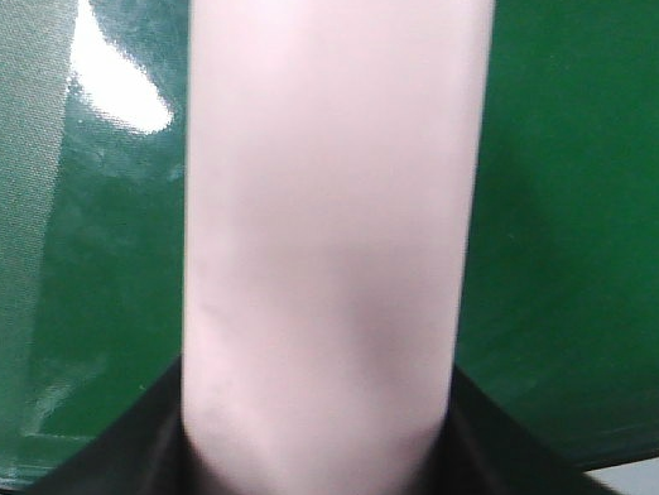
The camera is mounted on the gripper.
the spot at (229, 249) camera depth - 0.087m.
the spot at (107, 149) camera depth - 0.242m.
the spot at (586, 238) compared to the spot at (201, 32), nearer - The spot at (201, 32).
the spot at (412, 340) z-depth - 0.091m.
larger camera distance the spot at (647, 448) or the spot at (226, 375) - The spot at (647, 448).
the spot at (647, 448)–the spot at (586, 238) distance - 0.094m.
